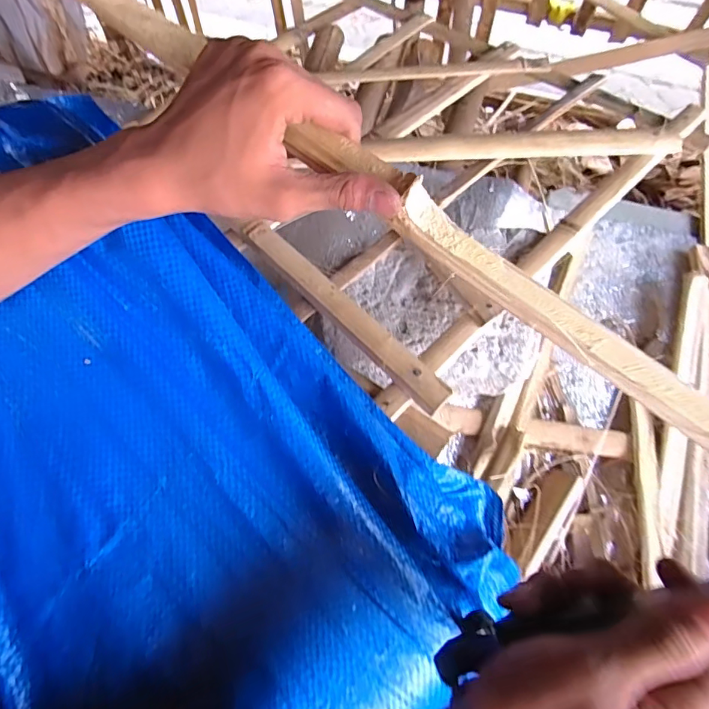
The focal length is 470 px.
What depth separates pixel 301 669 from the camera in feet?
1.00

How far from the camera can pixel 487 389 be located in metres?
0.48

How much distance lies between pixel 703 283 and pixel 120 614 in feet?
2.08

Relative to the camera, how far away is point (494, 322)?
0.43 metres

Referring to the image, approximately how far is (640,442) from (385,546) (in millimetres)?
339

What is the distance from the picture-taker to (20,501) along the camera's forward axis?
302mm

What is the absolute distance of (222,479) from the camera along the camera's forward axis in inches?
12.02

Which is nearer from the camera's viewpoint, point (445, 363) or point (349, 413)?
point (349, 413)

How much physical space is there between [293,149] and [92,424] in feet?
0.73

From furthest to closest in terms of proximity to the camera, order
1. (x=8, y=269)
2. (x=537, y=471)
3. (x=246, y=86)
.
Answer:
1. (x=537, y=471)
2. (x=8, y=269)
3. (x=246, y=86)

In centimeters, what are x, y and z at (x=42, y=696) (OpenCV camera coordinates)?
(-19.9, 21.7, 29.7)

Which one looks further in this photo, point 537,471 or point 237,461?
point 537,471

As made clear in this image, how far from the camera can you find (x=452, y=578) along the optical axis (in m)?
0.33

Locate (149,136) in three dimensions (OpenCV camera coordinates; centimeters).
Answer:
(-11.2, -11.9, 24.1)

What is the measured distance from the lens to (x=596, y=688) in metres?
0.21

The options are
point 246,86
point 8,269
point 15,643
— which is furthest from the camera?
point 15,643

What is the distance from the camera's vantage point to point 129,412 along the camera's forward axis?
1.008 feet

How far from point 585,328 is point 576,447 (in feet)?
1.04

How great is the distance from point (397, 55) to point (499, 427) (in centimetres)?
51.8

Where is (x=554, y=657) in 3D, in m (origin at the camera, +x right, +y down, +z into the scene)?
(0.085, 0.130, 0.219)

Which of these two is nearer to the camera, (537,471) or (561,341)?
(561,341)

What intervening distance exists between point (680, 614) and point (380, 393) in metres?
0.22

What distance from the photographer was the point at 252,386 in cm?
30.1
